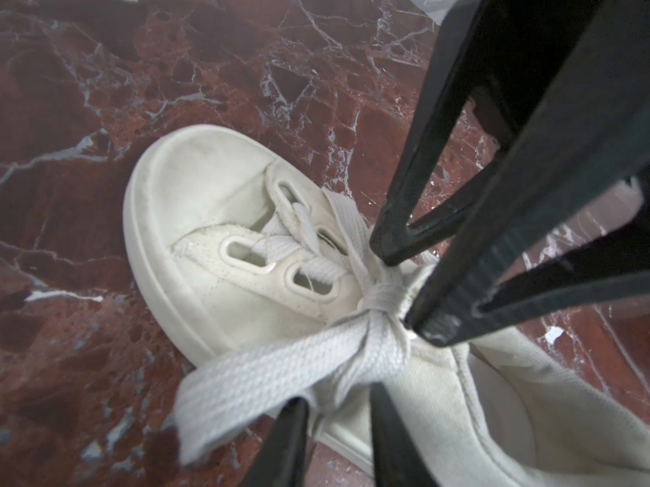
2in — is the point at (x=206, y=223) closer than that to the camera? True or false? false
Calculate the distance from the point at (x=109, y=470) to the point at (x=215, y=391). Going straight from the point at (x=109, y=470) to the point at (x=215, y=391) covers 3.4in.
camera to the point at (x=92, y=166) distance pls The depth of the point at (x=92, y=166) is 6.4in.
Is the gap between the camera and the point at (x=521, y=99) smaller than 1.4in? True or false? false
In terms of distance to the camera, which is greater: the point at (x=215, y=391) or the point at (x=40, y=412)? Of the point at (x=215, y=391) and the point at (x=40, y=412), the one with the larger depth is the point at (x=40, y=412).
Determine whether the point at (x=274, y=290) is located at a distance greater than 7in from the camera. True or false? false
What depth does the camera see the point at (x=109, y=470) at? The point at (x=109, y=470) is at a depth of 4.4in.
